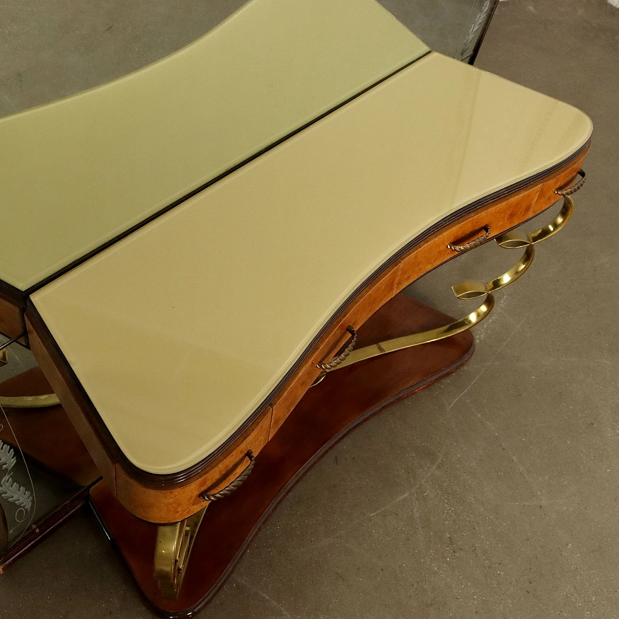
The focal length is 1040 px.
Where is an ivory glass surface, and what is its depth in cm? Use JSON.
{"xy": [283, 252], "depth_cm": 205.9}
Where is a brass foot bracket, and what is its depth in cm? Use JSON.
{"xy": [174, 552], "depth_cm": 199.2}
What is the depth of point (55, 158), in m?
2.144
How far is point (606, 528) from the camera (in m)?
2.593
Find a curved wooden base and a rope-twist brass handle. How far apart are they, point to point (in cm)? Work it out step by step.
Curved wooden base: at (288, 455), depth ≈ 251.3 cm
Rope-twist brass handle: at (232, 483), depth ≈ 189.1 cm
Offset across the image ≈ 9.7 cm
Depth offset = 251.3 − 189.1 = 62.2 cm
Total distance = √(offset across the image² + depth offset²) = √(9.7² + 62.2²) = 63.0 cm
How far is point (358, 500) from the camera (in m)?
2.548
